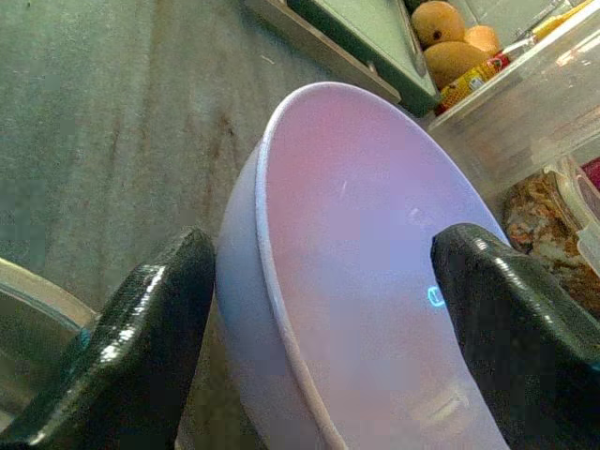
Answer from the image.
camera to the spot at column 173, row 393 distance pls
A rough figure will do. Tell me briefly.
Approximately 73 millimetres.

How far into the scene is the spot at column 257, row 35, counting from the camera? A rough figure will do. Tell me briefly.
Maybe 229 millimetres.

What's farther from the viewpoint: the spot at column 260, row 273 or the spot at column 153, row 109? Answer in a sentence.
It would be the spot at column 153, row 109.

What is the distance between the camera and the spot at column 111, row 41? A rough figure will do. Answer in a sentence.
The camera is 151 millimetres from the spot at column 111, row 41.

